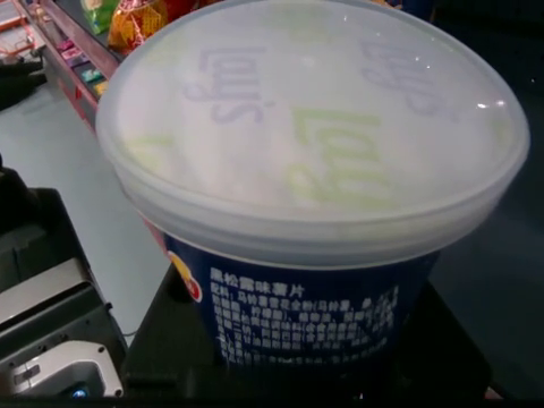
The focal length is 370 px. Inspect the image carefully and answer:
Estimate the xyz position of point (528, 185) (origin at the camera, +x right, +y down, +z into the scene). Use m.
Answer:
(0.218, -0.016, 0.325)

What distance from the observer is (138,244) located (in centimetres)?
162.5

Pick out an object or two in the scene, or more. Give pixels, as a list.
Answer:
- lid (311, 147)

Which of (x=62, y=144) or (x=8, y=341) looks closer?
(x=8, y=341)

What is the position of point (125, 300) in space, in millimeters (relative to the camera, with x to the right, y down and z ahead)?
(-578, 381, 1416)

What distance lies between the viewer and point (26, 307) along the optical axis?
45.3 centimetres

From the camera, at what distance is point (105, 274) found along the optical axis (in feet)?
4.932

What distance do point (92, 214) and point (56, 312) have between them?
56.68 inches

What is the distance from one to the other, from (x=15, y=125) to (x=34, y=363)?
8.617 feet

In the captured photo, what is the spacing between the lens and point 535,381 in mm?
230

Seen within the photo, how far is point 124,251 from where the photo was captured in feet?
5.249

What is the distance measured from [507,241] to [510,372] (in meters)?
0.100

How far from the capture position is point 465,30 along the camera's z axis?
43.9cm

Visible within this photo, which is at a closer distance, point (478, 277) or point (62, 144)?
point (478, 277)

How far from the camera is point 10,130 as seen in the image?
7.829 ft

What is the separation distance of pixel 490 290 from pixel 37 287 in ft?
1.681

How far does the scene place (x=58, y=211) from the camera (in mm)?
581

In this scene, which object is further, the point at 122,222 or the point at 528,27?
the point at 122,222
